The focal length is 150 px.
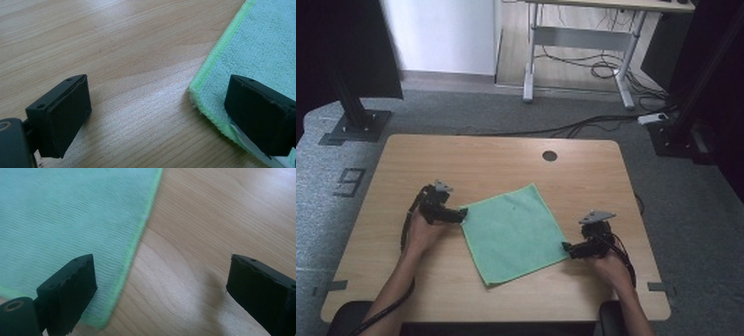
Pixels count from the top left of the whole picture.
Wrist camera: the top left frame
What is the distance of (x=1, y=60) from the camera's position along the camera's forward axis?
0.364 feet

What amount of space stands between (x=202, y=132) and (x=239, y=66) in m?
0.05

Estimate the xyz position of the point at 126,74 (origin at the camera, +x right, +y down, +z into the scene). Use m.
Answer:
(-0.015, -0.007, 0.108)

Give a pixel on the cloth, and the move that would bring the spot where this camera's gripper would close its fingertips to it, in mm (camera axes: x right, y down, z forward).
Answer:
[215,70], offset (35, -11, -12)

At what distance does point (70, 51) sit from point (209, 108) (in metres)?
0.11

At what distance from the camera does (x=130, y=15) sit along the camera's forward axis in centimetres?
13.1

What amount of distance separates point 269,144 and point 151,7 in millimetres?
128

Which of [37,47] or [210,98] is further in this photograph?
[37,47]

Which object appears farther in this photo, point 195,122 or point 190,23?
point 190,23

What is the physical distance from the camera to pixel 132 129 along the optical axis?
0.09 m

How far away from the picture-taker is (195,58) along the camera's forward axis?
11.4cm

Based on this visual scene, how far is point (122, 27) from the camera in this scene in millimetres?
126

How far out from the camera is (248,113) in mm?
73

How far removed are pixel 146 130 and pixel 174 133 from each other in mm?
17

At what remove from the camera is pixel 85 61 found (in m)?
0.11

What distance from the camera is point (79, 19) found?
128mm

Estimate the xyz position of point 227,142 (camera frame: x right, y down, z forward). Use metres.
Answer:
(0.048, 0.035, 0.090)

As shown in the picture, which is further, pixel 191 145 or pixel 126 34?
pixel 126 34
